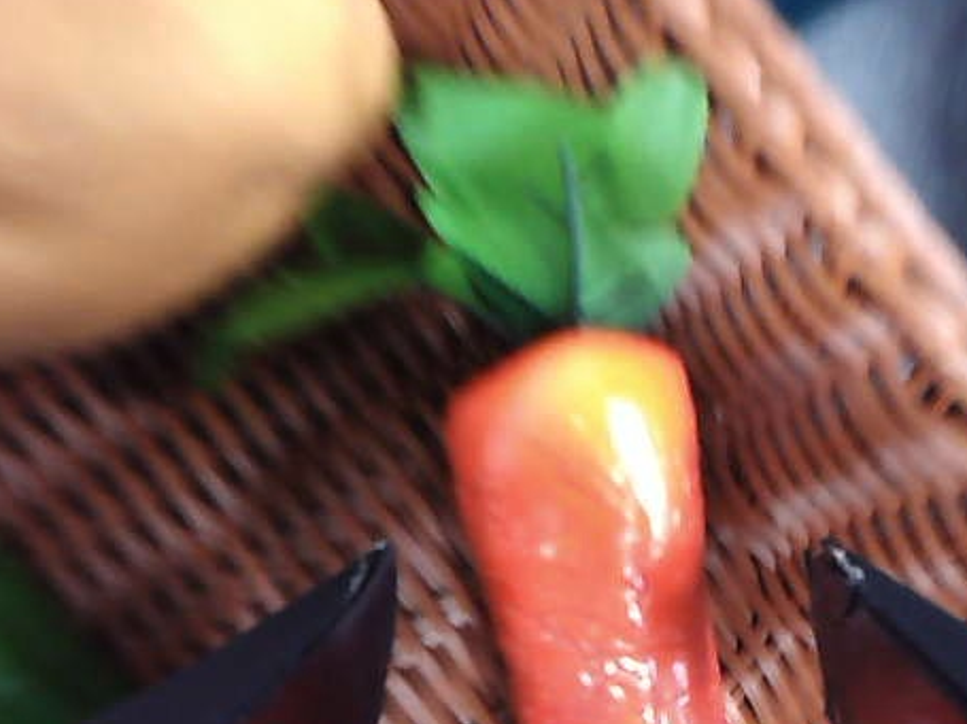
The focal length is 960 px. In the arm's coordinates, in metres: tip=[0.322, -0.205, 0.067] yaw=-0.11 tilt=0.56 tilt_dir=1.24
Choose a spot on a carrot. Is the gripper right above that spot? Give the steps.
Carrot: at (591, 595)
Where the gripper would land: (574, 600)
Error right in the picture ≈ -0.004 m
Error up in the picture ≈ 0.003 m
Picture right, in the arm's axes = (cos(yaw), sin(yaw)) = (cos(-0.11), sin(-0.11)) = (0.994, -0.110)
Picture up, in the arm's axes = (-sin(yaw), cos(yaw)) = (0.110, 0.994)
Move = error right · picture right + error up · picture up = -0.004 · (0.994, -0.110) + 0.003 · (0.110, 0.994) = (-0.004, 0.003) m
New position = tip + move = (0.322, -0.205) + (-0.004, 0.003) = (0.318, -0.202) m
Distance to move = √((-0.004)² + 0.003²) = 0.005 m
Lined up (within 0.02 m)? 0.005 < 0.02, so yes
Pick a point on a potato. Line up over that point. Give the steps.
Potato: at (126, 85)
Where the gripper would land: (574, 600)
Error right in the picture ≈ -0.060 m
Error up in the picture ≈ 0.063 m
Picture right, in the arm's axes = (cos(yaw), sin(yaw)) = (cos(-0.11), sin(-0.11)) = (0.994, -0.110)
Picture up, in the arm's axes = (-sin(yaw), cos(yaw)) = (0.110, 0.994)
Move = error right · picture right + error up · picture up = -0.060 · (0.994, -0.110) + 0.063 · (0.110, 0.994) = (-0.053, 0.069) m
New position = tip + move = (0.322, -0.205) + (-0.053, 0.069) = (0.269, -0.136) m
Distance to move = √((-0.053)² + 0.069²) = 0.087 m
Lined up already (within 0.02 m)? 0.087 ≥ 0.02, so no
